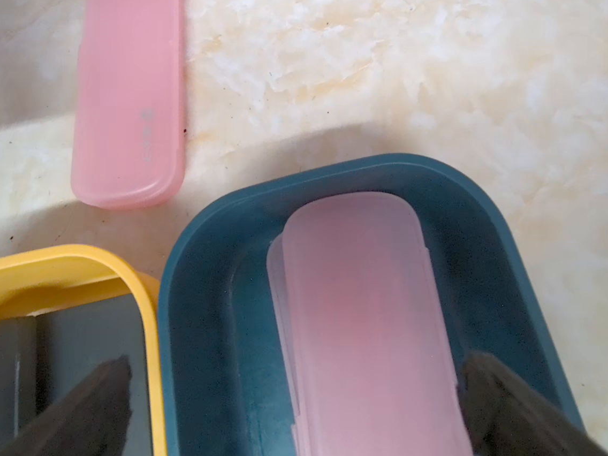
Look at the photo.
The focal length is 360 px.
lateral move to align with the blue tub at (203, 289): 5.5cm left.
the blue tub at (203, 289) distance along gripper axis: 9.6cm.
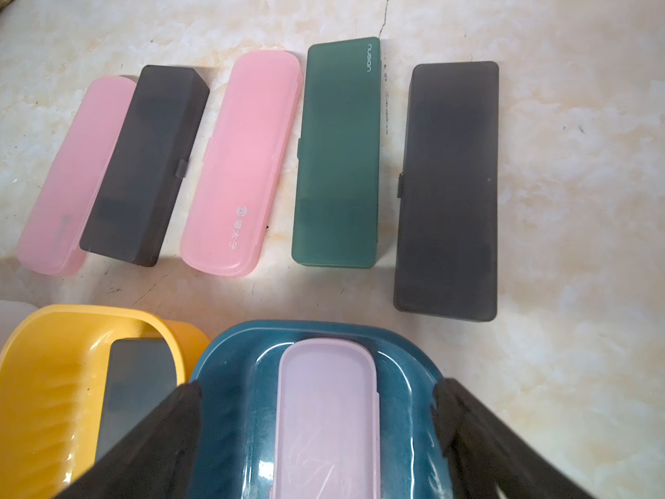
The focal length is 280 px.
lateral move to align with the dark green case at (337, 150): 1.6cm right.
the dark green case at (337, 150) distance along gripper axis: 19.8cm.
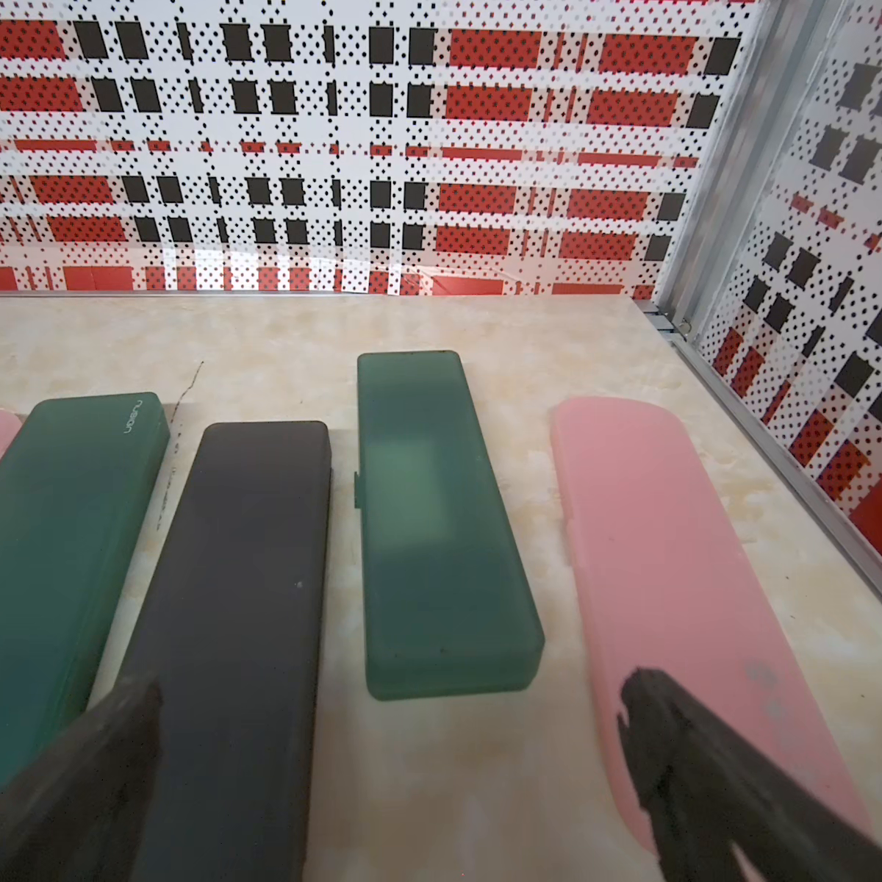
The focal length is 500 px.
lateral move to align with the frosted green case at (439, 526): 2.0cm right.
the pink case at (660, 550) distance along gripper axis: 14.0cm.
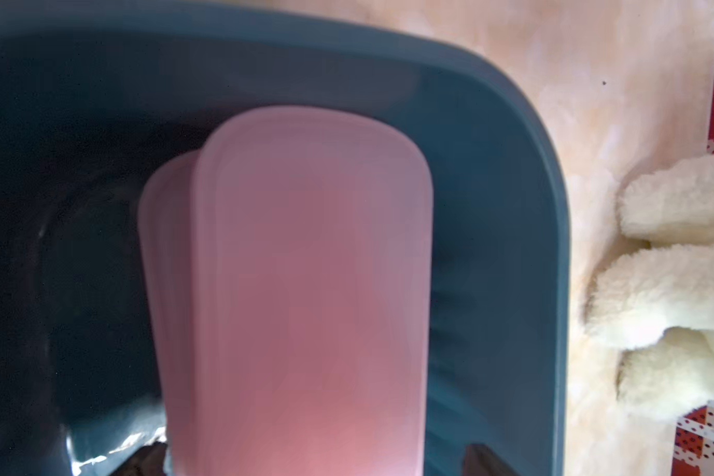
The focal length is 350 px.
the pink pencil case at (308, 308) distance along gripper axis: 2.1cm.
